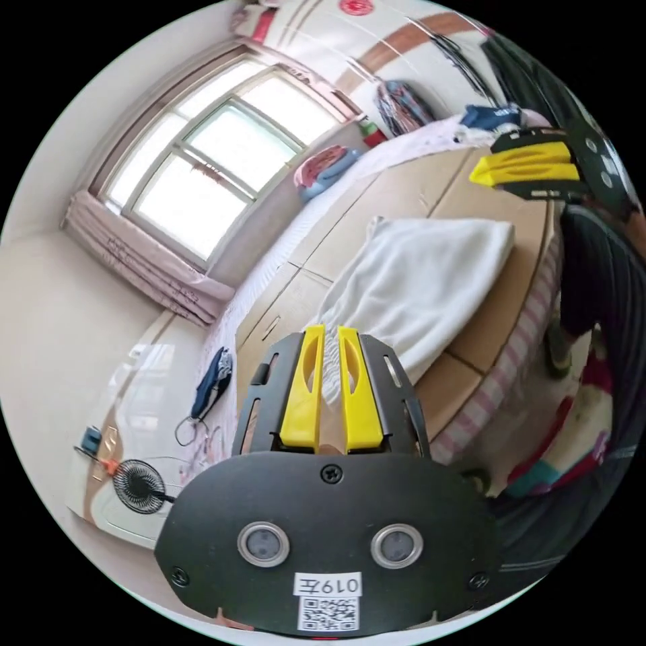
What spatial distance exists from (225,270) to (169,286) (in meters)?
0.83

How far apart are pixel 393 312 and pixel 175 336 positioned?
2.45 meters

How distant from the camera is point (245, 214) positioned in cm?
231.4

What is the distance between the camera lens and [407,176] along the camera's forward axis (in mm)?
652

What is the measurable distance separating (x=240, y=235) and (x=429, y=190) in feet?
8.45

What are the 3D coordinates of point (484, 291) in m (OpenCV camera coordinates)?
(0.243, -0.056, 0.227)

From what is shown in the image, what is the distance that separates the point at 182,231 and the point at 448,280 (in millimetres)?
3355

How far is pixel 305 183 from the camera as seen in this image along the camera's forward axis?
1.87 meters

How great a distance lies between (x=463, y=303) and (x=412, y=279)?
0.12 m

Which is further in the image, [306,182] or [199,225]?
[199,225]

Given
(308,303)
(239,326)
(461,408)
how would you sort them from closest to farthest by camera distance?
(461,408)
(308,303)
(239,326)

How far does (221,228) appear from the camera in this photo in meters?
2.43

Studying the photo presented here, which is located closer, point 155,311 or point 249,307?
point 249,307

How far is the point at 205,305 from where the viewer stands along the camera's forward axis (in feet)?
7.61

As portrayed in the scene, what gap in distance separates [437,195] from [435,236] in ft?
0.99

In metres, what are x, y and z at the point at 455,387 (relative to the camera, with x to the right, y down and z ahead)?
(0.195, 0.089, 0.238)

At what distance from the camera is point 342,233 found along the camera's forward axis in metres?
0.81

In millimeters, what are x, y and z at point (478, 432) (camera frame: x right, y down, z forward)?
(244, 166, 215)

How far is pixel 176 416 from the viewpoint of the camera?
1.14m

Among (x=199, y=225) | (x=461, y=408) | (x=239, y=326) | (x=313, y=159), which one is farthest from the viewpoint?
(x=199, y=225)

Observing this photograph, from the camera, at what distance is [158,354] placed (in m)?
1.46

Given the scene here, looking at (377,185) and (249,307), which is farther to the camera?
(249,307)

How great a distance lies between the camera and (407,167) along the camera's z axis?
0.70m
